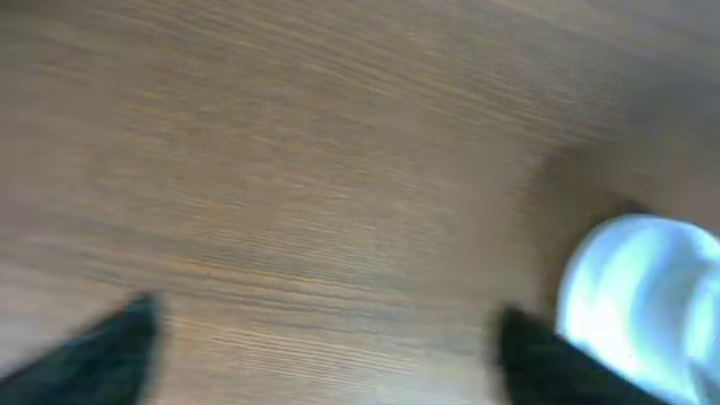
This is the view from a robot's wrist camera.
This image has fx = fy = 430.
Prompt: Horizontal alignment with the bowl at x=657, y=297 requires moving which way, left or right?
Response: right

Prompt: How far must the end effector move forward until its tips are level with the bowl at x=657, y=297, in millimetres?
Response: about 142 millimetres

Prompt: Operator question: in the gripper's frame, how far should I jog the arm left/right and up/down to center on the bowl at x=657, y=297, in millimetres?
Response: right: 211 millimetres; down: 122 millimetres

